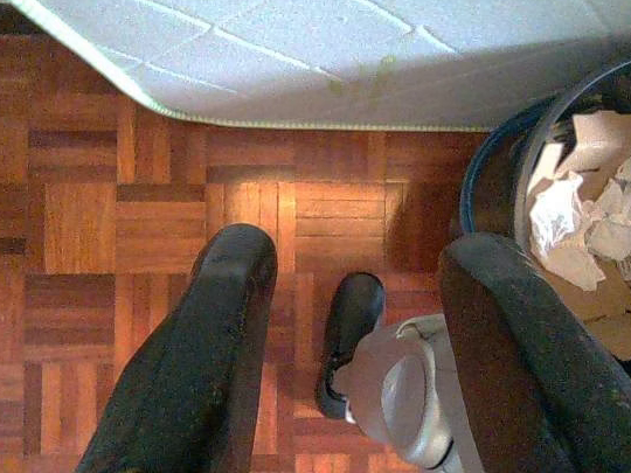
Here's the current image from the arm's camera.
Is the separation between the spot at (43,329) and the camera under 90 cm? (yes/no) yes
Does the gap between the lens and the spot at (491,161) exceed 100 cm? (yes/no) no
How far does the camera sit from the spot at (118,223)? Approximately 66.2 cm.
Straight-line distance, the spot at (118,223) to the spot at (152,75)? Roughly 29.1 cm in a straight line.
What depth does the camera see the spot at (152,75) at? About 43.5 cm.
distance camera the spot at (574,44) It's roughly 36.5 cm from the lens.
